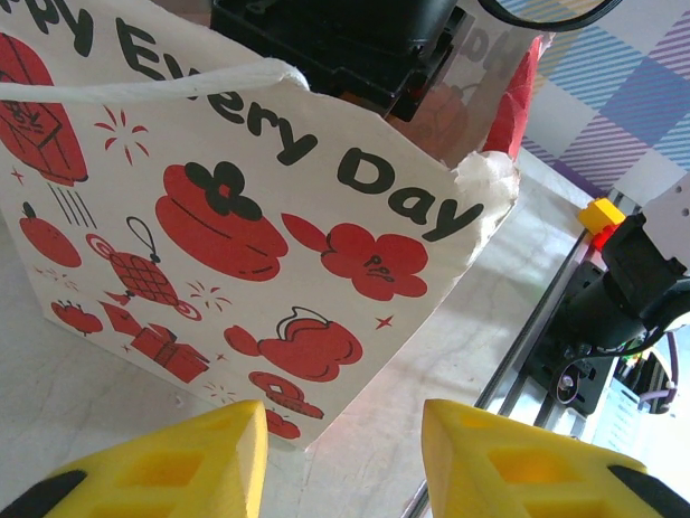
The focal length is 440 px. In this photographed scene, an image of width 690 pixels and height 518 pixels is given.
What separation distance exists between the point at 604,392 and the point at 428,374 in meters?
0.188

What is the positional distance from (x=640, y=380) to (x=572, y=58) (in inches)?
17.60

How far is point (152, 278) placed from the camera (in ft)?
0.683

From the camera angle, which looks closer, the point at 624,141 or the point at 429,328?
the point at 429,328

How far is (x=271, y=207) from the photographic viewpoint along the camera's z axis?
14.6 cm

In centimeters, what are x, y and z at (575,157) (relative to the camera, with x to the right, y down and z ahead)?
(36.0, -15.9, 68.5)

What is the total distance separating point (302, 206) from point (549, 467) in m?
0.099

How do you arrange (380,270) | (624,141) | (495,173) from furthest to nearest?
(624,141) > (380,270) > (495,173)

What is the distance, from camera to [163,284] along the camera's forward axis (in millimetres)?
209

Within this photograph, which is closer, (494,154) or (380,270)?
(494,154)

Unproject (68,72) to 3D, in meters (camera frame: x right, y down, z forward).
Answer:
(-0.086, -0.058, 0.135)

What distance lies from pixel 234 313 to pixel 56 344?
177 millimetres

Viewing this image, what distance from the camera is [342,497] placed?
0.969 feet

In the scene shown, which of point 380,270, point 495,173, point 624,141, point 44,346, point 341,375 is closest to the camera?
point 495,173

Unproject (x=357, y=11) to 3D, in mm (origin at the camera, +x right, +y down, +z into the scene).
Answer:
(4, -75, 132)

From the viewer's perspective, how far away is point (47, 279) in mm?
251

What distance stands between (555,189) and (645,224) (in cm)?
28.4

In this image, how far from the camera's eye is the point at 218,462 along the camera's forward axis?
0.065 metres

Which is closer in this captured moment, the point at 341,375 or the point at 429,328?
the point at 341,375

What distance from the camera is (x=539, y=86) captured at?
665 mm

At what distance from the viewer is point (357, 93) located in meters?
0.129

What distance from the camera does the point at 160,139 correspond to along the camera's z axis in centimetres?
14.2

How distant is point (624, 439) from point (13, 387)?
48.8cm
